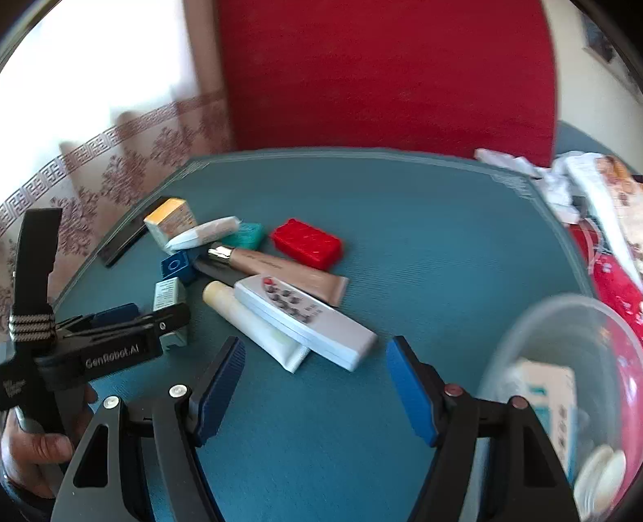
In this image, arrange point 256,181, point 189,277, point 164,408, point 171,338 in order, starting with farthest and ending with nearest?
point 256,181
point 189,277
point 171,338
point 164,408

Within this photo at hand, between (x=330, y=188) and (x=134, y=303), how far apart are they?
0.29m

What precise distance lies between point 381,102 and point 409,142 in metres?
0.22

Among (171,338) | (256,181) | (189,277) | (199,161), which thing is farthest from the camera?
(199,161)

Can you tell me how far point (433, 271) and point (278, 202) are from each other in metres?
0.21

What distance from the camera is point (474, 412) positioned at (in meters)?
0.06

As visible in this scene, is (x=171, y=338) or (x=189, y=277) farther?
(x=189, y=277)

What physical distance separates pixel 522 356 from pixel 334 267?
6.73 inches

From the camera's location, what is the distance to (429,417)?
0.06 meters

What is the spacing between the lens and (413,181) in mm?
339

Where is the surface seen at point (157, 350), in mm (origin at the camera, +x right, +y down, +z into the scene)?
(-95, 51, 116)

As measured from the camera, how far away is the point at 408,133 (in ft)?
3.16

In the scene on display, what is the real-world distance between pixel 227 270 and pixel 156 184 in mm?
632

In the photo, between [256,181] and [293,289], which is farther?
[256,181]

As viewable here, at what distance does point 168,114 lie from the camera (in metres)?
0.56

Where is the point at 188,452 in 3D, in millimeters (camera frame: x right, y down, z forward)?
(-34, 48, 43)

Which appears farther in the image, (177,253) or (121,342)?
(177,253)

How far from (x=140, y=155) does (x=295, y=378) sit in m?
0.75

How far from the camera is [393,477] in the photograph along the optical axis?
99 mm

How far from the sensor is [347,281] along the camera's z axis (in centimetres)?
21.3

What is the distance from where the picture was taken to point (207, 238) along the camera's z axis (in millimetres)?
218

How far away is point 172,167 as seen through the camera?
0.65 m

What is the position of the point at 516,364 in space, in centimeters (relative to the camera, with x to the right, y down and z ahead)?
(11.4, 5.7, 10.4)
